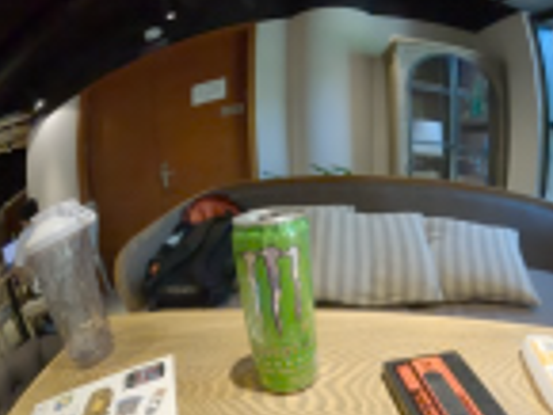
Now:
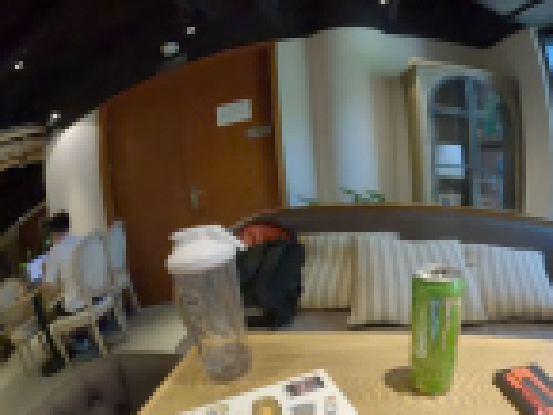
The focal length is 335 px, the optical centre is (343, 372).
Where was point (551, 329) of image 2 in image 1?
[519, 313]
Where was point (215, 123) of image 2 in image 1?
[189, 103]
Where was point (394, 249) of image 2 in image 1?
[345, 222]
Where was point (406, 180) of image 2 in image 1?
[382, 158]
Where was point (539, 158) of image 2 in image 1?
[524, 138]
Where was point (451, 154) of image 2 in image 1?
[430, 131]
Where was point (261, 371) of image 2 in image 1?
[119, 356]
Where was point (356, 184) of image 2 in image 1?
[327, 161]
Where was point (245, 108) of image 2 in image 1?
[221, 87]
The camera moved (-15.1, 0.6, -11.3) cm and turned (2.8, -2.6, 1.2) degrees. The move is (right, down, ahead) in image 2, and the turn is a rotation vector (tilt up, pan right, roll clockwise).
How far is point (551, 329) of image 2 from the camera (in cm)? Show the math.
In image 1: (519, 313)
Lens distortion: too large to triangulate
Depth ~ 96.7 cm
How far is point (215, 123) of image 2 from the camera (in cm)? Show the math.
In image 1: (189, 103)
Lens distortion: too large to triangulate
Depth ~ 222.0 cm
